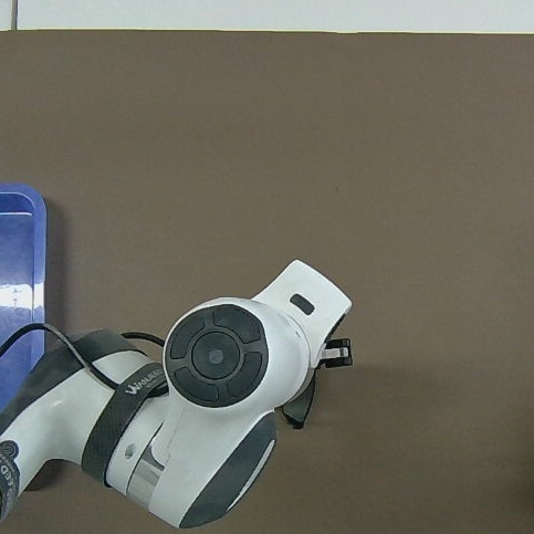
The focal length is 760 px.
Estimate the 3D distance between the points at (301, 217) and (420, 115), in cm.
18.5
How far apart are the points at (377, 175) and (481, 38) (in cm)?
20.7
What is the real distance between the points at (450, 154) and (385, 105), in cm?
9.6
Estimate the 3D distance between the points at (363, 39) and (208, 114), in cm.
20.4
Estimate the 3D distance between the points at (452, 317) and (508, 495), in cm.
20.9
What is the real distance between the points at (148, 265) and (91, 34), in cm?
28.5
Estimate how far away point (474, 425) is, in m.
0.85
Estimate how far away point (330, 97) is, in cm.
89.3
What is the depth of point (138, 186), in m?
0.89
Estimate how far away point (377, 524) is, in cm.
83.9
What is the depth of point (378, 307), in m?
0.87
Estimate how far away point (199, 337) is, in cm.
50.6
